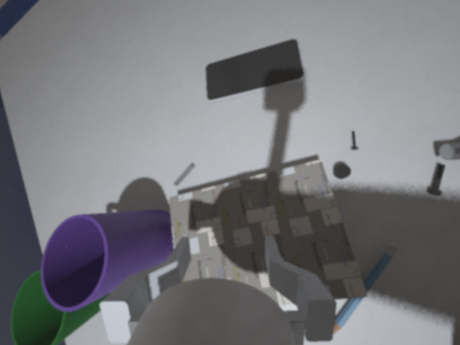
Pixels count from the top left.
### If the end effector travels 7.2 cm straight along where it's pointed, does it stop short of the driver bit at pixel column 183, row 174?
yes

### Which way is the book at pixel column 259, row 212 from the hand, and how far along each of the hand's axes?
Shift 3 cm to the right, 1 cm up and 5 cm forward.

### Which is closer to the gripper's jaws: the cap at pixel column 341, row 172, or the mug at pixel column 85, row 253?
The answer is the cap.

### Operator check: the pencil at pixel column 368, row 284 left or right of TCP?
Right, no doubt.

### Which would be closer to the fingertips, the cup at pixel column 44, row 318 or the bolt at pixel column 437, row 181?
the bolt

### Move the jaws to point at the spot at column 259, row 109: how far each way?
Correction is 4 cm to the right and 13 cm up.

